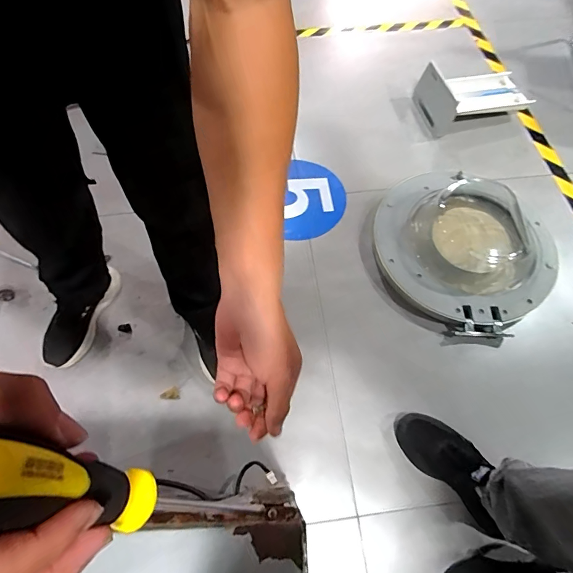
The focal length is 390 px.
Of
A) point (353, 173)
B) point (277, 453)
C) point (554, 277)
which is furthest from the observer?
point (353, 173)

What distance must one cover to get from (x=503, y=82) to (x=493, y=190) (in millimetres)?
399

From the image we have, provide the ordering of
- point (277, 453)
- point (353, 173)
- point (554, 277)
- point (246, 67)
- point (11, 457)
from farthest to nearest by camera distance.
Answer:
point (353, 173) > point (554, 277) > point (277, 453) > point (246, 67) > point (11, 457)

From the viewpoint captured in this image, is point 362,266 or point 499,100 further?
point 499,100

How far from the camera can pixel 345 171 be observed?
1239 millimetres

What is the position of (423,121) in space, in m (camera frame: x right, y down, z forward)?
(0.413, -0.499, 1.143)

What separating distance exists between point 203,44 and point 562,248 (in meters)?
0.985

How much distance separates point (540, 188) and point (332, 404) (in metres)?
0.796

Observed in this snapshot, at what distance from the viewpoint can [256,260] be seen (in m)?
0.298

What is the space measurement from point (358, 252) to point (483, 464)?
53.5cm

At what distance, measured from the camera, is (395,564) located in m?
0.730

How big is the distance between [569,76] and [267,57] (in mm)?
1308

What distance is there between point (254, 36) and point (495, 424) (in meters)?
0.803

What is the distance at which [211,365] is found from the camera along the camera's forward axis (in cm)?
85.0

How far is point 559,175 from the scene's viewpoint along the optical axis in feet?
3.319

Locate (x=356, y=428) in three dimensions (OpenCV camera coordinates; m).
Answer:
(0.145, 0.296, 0.816)

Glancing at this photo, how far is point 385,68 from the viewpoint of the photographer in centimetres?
127.1

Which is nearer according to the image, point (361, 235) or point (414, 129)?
point (361, 235)

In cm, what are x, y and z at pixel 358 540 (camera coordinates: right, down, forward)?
(12.9, 45.6, 71.2)

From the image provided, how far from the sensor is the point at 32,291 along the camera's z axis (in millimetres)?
1038

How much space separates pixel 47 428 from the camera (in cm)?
14.2

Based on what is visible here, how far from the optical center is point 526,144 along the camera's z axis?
1071mm

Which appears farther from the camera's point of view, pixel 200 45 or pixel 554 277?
pixel 554 277
